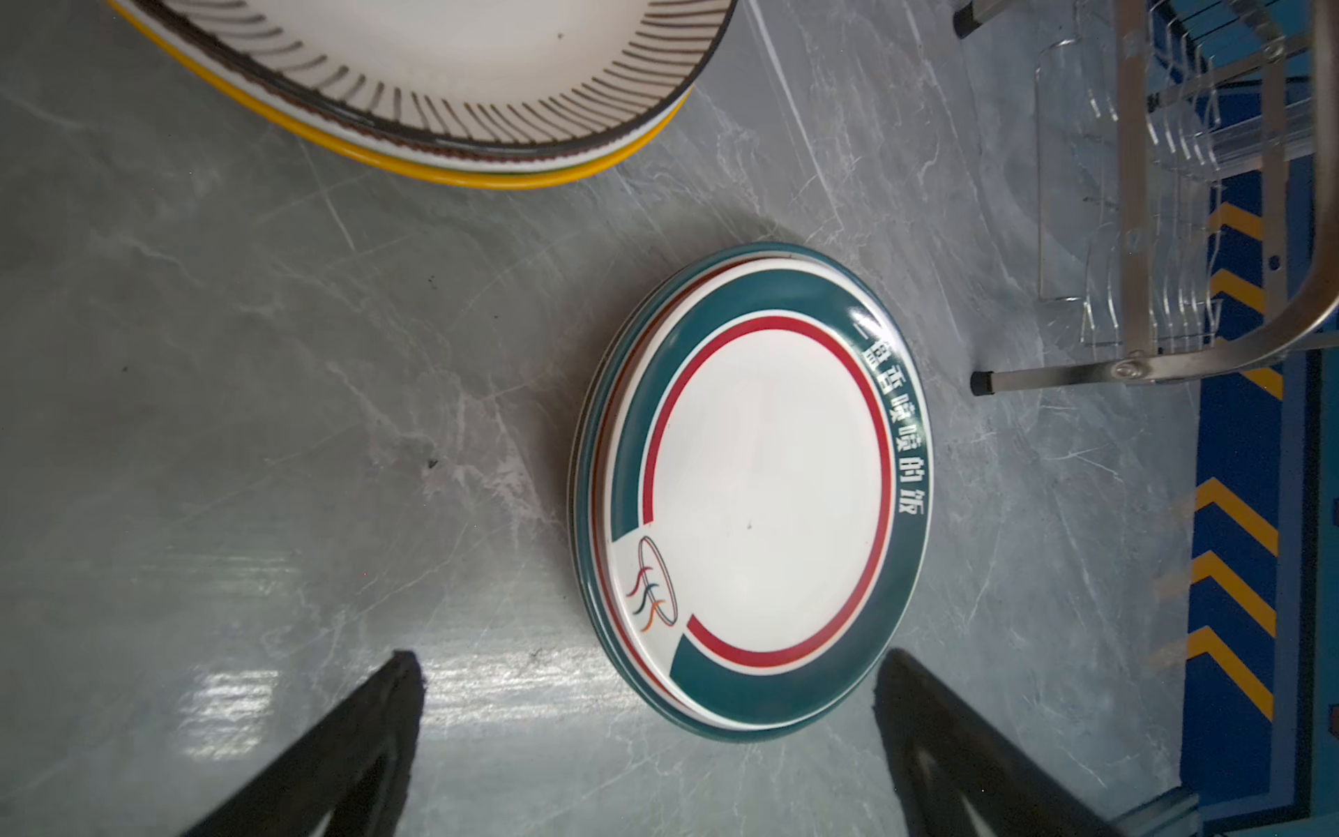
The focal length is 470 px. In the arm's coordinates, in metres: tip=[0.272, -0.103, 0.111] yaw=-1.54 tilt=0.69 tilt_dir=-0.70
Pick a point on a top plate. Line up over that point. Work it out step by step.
Top plate: at (504, 77)
Where the gripper would land: (533, 556)
Offset right in the picture ≈ -0.017 m
Offset up in the picture ≈ 0.152 m
Picture right, in the arm's axes = (cos(yaw), sin(yaw)) = (cos(-1.54), sin(-1.54)) = (0.031, -1.000)
Picture up, in the arm's axes = (-sin(yaw), cos(yaw)) = (1.000, 0.031)
Move = offset right * picture right + offset up * picture up = -0.017 * (0.031, -1.000) + 0.152 * (1.000, 0.031) = (0.151, 0.022) m
Goal = tip + move = (0.272, -0.103) + (0.151, 0.022) = (0.423, -0.081) m
Length of the move = sqrt(0.151^2 + 0.022^2) = 0.153 m
Lined up to begin with (within 0.02 m)? 0.153 >= 0.02, so no
